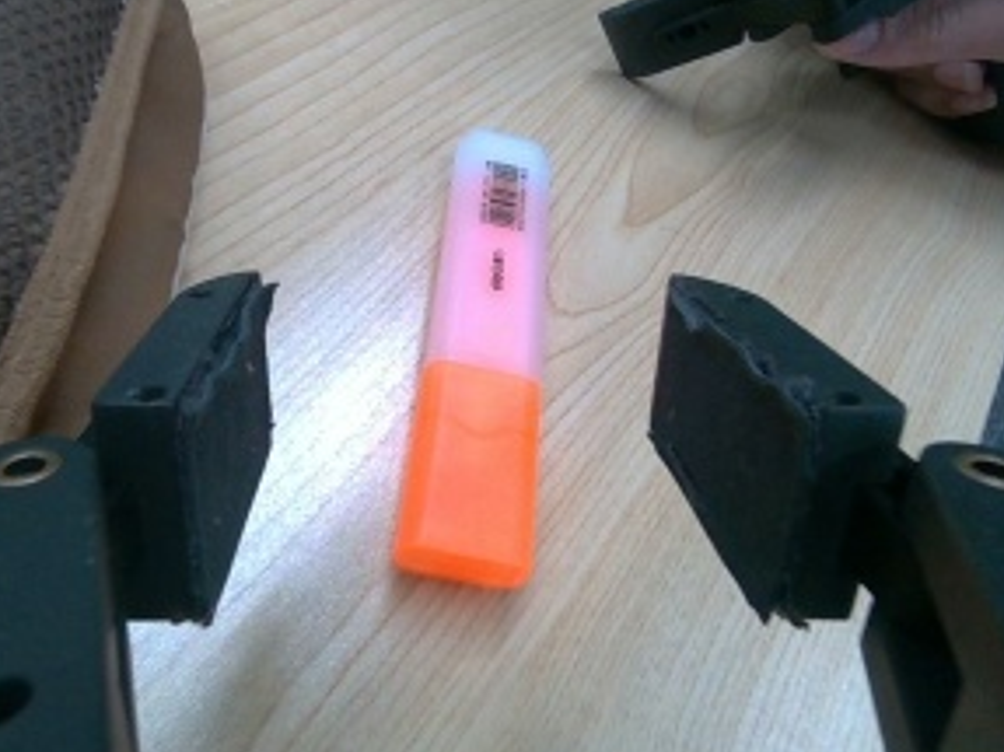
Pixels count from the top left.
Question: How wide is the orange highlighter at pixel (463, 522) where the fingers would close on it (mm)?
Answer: 25 mm

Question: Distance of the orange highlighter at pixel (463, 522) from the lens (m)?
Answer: 0.13 m

